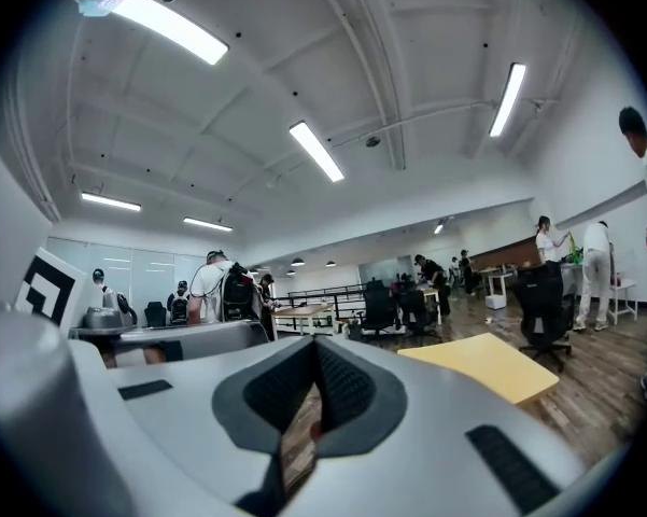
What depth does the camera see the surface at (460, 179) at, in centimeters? 263.8 centimeters
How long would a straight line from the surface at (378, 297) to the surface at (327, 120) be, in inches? 130.0 inches
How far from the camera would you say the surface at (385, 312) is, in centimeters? 291.1 centimeters
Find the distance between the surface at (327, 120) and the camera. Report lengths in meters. 2.159 meters
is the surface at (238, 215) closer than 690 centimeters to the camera Yes
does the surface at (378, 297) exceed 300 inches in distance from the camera No
